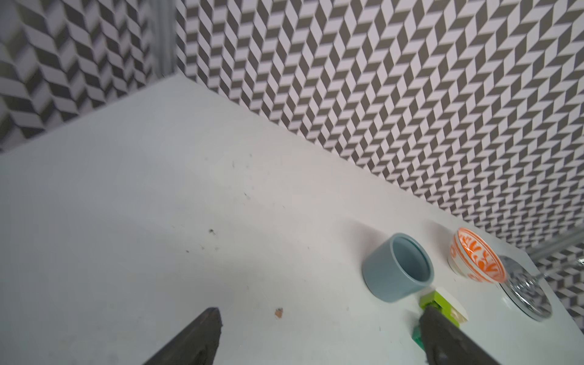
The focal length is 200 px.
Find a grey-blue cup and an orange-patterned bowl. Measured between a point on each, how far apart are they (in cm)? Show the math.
Grey-blue cup: at (398, 269), depth ≈ 26.6 cm
Orange-patterned bowl: at (483, 259), depth ≈ 44.4 cm
Gap in the image plane ≈ 26.6 cm
Depth gap = 44.4 - 26.6 = 17.8 cm
Straight-line distance = sqrt(gap in the image plane^2 + depth gap^2) = sqrt(26.6^2 + 17.8^2) = 32.0 cm
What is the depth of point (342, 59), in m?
0.417
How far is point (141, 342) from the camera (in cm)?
17.7
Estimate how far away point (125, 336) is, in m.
0.175
